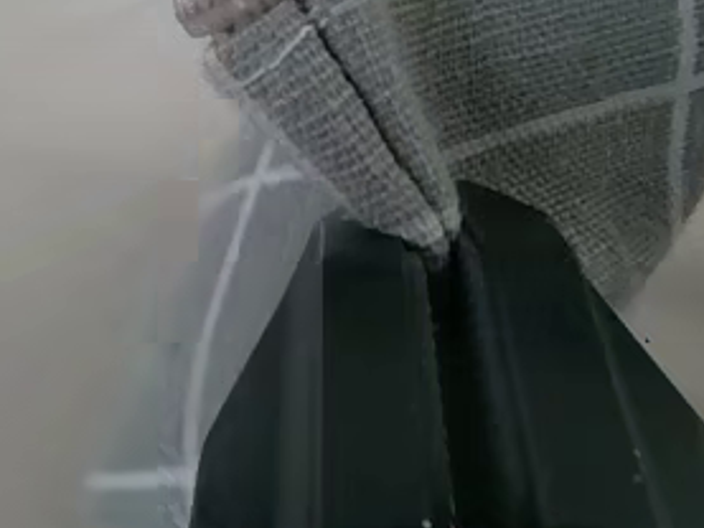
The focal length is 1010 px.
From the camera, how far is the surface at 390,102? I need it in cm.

Approx. 7.5 cm

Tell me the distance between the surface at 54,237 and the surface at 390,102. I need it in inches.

Approx. 7.4 in

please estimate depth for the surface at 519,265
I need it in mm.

Approx. 78 mm

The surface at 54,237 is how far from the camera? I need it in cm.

Approx. 24.8 cm

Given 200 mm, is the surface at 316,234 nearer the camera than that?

Yes

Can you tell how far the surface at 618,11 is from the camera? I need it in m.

Approx. 0.090 m

